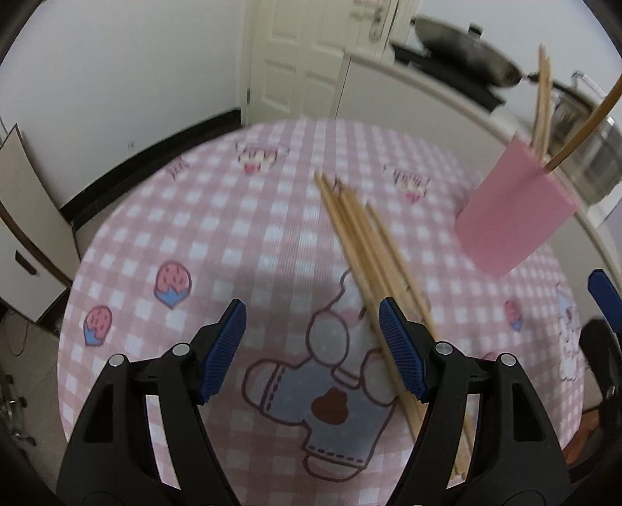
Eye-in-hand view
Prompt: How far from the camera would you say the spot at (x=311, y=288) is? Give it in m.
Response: 0.147 meters

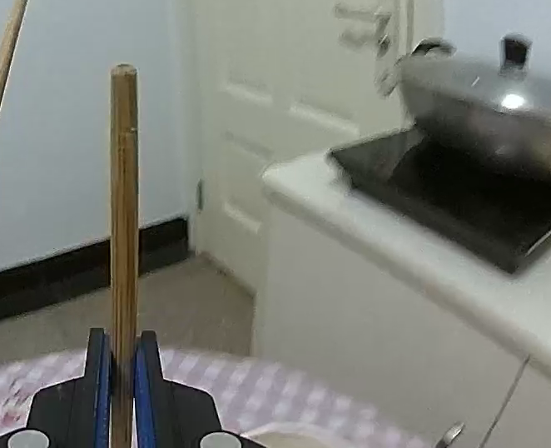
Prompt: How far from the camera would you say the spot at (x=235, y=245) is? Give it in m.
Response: 1.741 meters

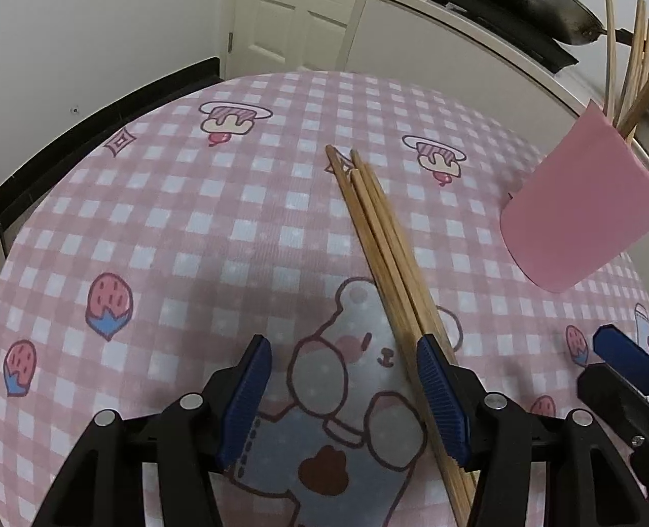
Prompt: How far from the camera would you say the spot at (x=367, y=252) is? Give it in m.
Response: 0.155 meters

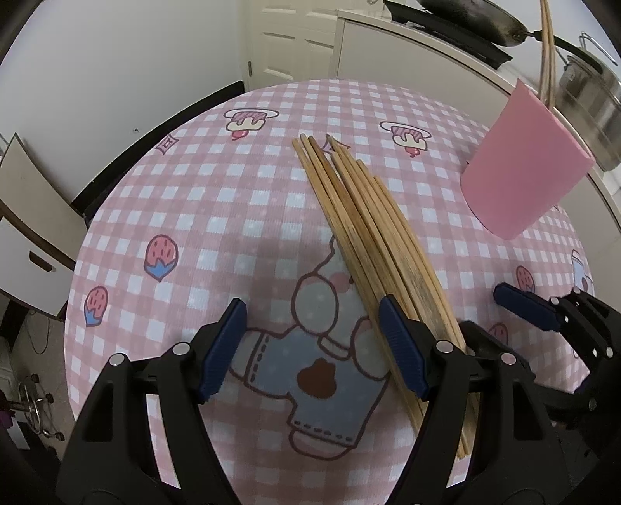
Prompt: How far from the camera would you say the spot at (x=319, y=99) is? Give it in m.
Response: 0.222 meters

